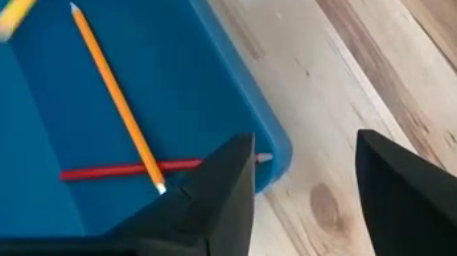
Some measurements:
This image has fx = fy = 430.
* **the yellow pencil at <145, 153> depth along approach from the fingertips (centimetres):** 17
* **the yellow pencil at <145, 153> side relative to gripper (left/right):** left
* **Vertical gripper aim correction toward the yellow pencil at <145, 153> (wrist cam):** down
